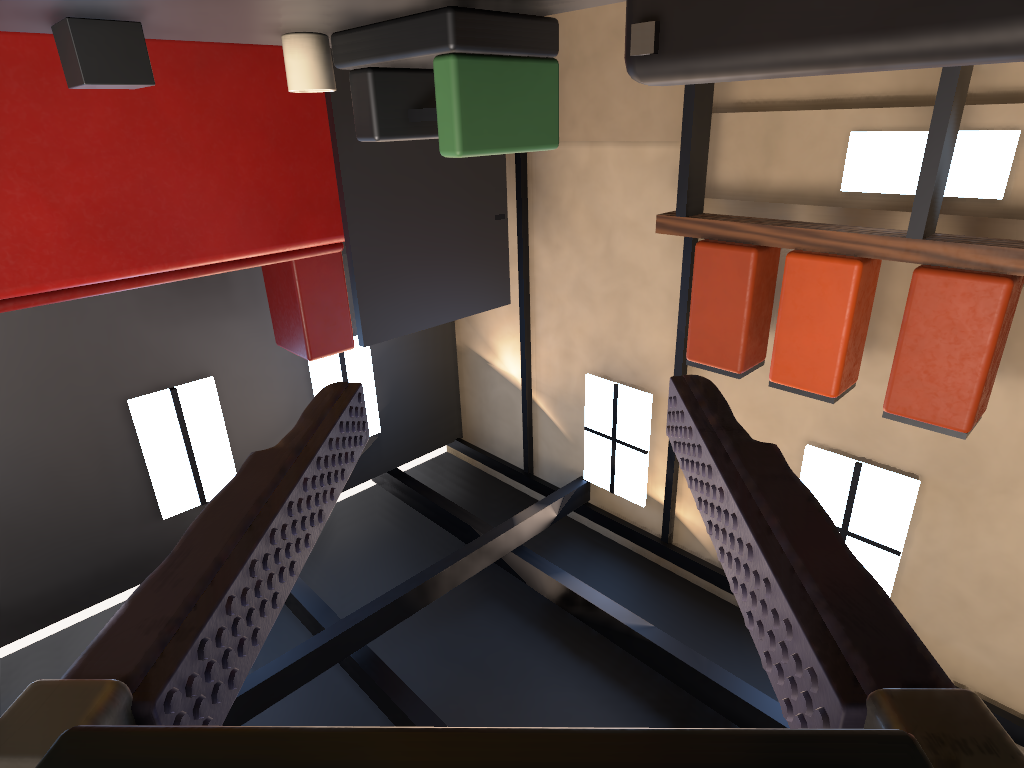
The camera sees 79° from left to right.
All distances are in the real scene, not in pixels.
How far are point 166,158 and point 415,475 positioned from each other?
415.1cm

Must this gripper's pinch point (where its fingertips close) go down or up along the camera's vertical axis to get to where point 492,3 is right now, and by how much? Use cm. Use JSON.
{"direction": "up", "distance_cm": 50.8}

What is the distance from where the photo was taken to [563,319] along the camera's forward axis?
4.96m

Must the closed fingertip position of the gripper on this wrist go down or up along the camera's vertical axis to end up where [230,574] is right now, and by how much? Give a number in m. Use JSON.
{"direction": "down", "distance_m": 0.023}

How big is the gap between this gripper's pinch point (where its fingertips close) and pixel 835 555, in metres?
0.09

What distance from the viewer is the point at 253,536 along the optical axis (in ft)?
0.34

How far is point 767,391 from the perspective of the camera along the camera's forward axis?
12.731ft

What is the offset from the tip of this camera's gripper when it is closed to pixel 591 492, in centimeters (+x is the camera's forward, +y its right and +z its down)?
(516.2, 68.1, 92.4)

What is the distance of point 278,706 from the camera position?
3895mm

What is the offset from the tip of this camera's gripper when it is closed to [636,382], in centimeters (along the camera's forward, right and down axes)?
(444.7, 92.3, -1.7)

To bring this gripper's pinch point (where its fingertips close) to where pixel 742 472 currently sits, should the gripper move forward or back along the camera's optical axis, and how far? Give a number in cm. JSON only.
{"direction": "back", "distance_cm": 5.1}

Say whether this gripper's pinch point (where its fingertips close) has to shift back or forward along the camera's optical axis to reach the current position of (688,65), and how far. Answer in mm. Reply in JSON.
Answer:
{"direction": "forward", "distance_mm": 51}

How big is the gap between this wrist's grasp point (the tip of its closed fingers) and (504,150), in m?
0.85

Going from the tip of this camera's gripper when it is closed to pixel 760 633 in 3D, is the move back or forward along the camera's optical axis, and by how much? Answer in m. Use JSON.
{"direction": "back", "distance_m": 0.071}

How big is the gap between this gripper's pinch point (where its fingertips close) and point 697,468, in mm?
53

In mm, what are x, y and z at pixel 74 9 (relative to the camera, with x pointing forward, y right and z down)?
(764, -537, -460)

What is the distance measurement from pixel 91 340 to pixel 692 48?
462.8 cm

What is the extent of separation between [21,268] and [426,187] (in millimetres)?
1775

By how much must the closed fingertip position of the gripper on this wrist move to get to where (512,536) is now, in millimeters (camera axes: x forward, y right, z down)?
(4500, 3, 1139)

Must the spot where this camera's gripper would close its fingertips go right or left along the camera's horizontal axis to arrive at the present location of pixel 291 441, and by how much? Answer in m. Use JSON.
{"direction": "left", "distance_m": 0.049}
